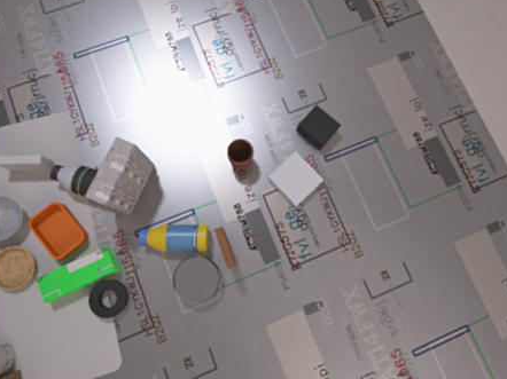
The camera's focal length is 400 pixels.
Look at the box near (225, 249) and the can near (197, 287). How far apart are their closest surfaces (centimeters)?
1.8 centimetres

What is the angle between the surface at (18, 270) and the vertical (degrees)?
90 degrees

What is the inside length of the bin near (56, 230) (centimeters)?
8.7 centimetres

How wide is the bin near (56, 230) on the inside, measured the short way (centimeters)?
5.9 centimetres

